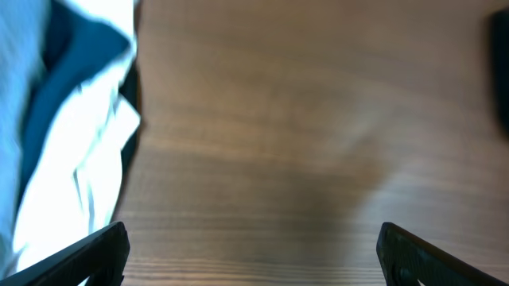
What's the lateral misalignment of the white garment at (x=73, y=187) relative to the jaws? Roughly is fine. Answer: Left: 17 centimeters.
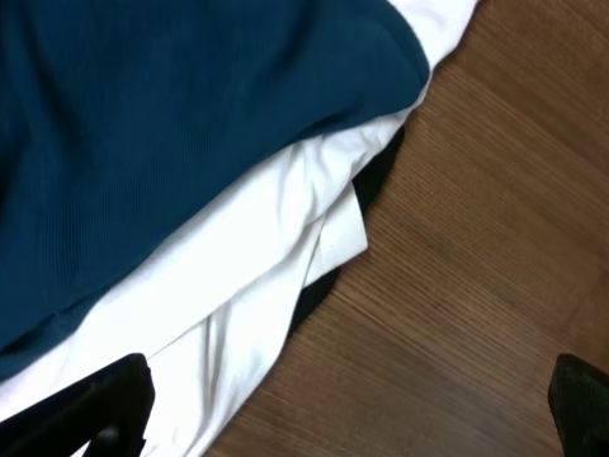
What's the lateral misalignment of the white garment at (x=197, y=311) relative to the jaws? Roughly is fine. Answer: Left: 6 centimeters.
